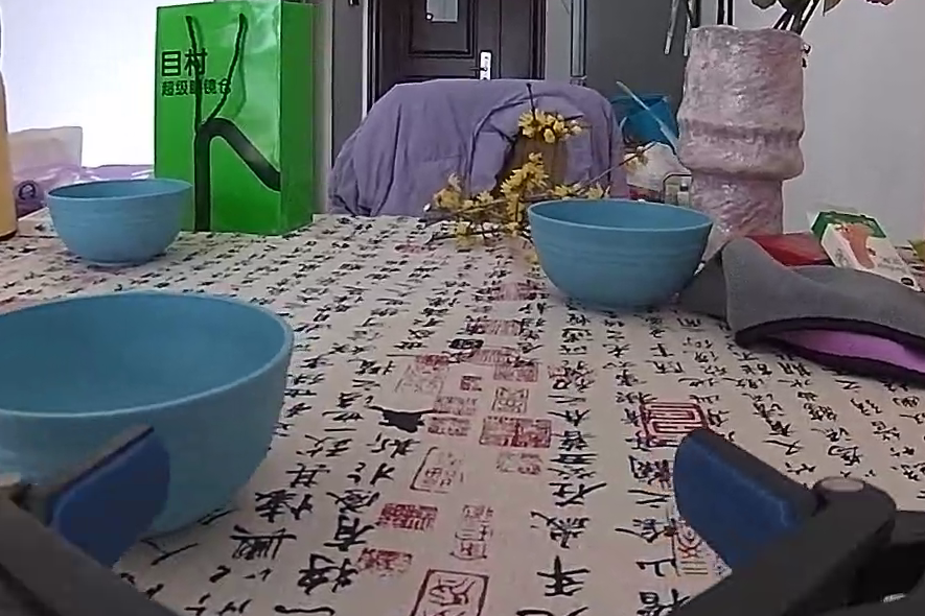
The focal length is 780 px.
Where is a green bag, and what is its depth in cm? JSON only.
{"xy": [233, 65], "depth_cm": 85.1}
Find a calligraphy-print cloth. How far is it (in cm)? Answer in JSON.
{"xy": [465, 475], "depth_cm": 33.7}
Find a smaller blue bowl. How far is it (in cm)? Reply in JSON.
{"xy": [106, 220], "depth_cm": 67.0}
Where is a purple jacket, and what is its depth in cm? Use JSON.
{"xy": [424, 136], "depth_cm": 150.7}
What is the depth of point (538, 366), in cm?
47.1
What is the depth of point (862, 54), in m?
1.24
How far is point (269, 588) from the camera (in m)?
0.25
